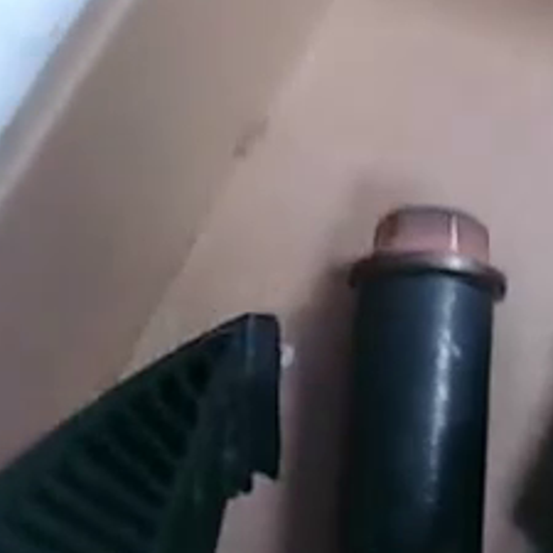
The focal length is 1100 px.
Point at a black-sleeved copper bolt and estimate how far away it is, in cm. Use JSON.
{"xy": [428, 281], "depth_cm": 14.1}
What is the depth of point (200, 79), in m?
0.153
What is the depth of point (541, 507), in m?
0.146
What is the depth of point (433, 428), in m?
0.135
